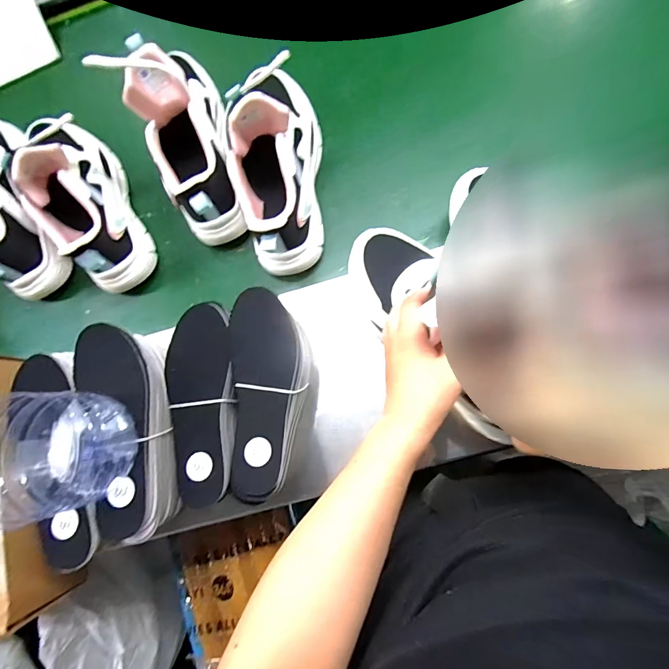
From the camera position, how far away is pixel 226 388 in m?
0.413

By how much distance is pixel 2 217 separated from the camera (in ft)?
1.569

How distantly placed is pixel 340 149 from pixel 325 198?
0.074 meters

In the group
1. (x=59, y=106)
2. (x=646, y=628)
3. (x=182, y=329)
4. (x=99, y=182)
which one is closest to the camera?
(x=646, y=628)

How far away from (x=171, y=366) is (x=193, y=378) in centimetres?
3.0

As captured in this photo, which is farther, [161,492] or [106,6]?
[106,6]

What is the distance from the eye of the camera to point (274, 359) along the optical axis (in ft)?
1.327

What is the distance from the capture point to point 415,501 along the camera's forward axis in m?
0.384

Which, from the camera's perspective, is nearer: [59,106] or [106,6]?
[59,106]

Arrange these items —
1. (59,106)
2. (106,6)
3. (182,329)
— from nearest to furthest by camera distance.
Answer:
1. (182,329)
2. (59,106)
3. (106,6)

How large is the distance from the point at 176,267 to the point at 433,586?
47.1cm

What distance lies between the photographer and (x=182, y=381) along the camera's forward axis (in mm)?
423

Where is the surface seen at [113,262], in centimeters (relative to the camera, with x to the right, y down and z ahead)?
(-27.0, -8.8, 47.2)

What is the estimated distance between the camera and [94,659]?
68.8cm

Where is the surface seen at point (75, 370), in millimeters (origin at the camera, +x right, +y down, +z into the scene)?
(-269, 37, 400)

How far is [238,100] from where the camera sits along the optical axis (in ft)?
1.261

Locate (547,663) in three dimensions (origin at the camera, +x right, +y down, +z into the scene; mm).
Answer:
(87, 134, 157)

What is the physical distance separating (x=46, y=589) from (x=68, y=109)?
0.645m

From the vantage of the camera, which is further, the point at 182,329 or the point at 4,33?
the point at 4,33

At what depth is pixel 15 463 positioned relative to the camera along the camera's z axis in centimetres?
35.0

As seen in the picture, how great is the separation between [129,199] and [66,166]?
0.290 ft

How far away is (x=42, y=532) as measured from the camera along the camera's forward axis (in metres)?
0.368

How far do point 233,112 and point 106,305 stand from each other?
0.311 metres
